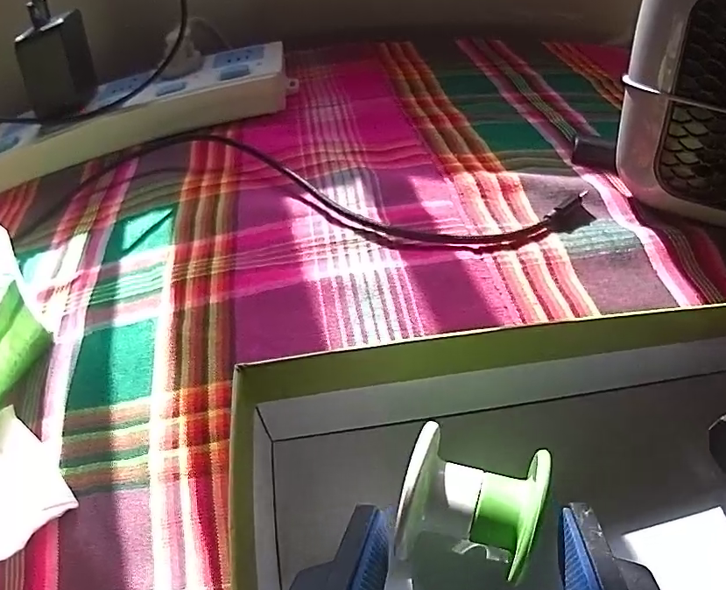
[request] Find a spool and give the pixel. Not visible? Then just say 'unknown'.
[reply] [475, 508]
